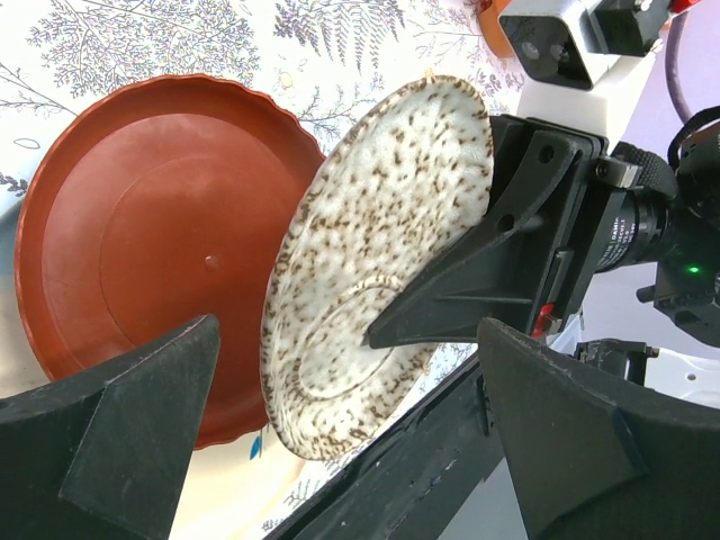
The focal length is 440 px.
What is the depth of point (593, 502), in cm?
7.8
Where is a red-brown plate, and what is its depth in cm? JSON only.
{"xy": [161, 203], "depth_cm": 20.4}
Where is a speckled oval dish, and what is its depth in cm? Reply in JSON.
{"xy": [401, 188], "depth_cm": 16.7}
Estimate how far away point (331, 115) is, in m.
0.31
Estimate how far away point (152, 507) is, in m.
0.10
